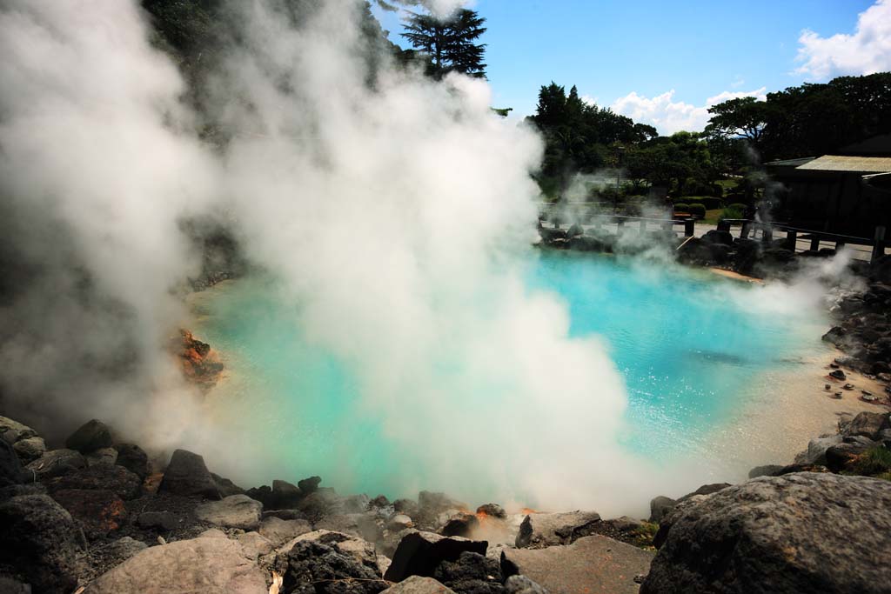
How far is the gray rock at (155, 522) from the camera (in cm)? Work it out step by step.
Edge pixels: (136, 522), (179, 520)
True size ≈ 39.0 cm
Size in the image = √((179 - 136)² + (522 - 520)²) = 43 px
Focal length ≈ 520 px
Distance from the camera = focal length × true size / size in the image = 520 × 39.0 / 43 = 471.6 cm
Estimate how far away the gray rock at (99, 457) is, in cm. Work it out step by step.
Edge pixels: (86, 455), (117, 455)
True size ≈ 36.6 cm
Size in the image = 117 - 86 = 31 px
Distance from the camera = focal length × true size / size in the image = 520 × 36.6 / 31 = 613.9 cm
